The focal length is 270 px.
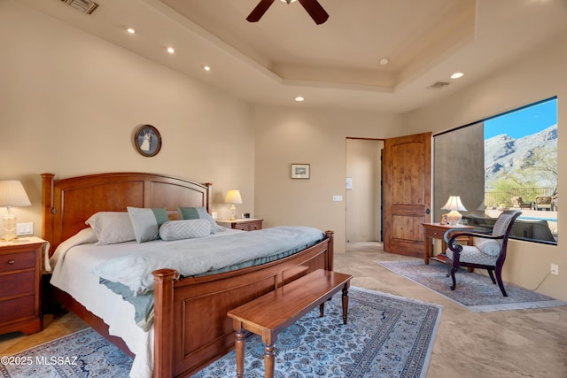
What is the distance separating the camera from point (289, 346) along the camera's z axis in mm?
2107

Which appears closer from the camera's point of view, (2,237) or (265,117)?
(2,237)

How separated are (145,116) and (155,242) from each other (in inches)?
71.1

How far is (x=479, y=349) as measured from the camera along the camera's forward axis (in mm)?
2105

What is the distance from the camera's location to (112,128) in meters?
3.30

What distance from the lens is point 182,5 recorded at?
3.03 m

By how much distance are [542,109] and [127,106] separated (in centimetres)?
532

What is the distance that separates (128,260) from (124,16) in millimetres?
2630

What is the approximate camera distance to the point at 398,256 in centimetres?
541

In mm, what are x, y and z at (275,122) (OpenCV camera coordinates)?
(-169, -1336, 5453)

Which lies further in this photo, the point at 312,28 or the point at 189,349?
the point at 312,28

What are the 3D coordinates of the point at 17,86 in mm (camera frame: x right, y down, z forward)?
(-2586, -998, 2635)

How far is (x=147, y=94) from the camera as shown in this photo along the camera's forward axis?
12.0 ft

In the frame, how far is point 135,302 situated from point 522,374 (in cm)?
249

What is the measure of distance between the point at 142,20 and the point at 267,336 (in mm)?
3275

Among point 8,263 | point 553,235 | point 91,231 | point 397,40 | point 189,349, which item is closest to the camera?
point 189,349

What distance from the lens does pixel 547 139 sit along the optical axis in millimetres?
3471

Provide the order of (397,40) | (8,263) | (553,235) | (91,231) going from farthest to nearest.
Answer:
(397,40)
(553,235)
(91,231)
(8,263)

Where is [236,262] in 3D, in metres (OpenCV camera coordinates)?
(-0.33, 0.52, 1.92)

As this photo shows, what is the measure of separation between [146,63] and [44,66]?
1.15 meters

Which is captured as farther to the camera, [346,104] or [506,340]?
[346,104]

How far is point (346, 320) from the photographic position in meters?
2.51

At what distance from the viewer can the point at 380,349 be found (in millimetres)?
2088
